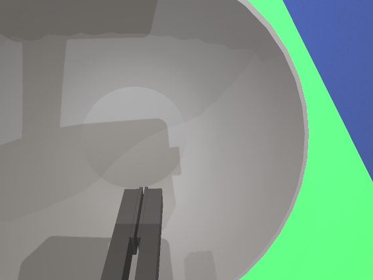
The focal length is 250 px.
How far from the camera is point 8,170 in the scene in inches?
5.78

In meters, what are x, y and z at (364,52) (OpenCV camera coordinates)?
(0.725, -0.355, 1.041)

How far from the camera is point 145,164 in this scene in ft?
0.654

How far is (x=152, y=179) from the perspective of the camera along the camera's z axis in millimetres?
204

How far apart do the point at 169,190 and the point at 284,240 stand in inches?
5.56

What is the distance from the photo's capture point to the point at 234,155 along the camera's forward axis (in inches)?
7.65

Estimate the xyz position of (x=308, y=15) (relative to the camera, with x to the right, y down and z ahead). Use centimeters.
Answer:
(44.9, -45.7, 93.7)

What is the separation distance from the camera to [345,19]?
98.2cm

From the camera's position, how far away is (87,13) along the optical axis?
0.438 feet

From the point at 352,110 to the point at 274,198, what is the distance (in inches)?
44.75

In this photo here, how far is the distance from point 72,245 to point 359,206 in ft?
0.945

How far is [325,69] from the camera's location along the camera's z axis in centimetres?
100.7

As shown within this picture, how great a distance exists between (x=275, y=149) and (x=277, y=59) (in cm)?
5.9

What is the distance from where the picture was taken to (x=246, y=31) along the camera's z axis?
14.0 centimetres

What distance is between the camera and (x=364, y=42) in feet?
3.379

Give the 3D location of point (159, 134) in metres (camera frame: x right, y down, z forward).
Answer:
(-0.021, -0.004, 0.197)
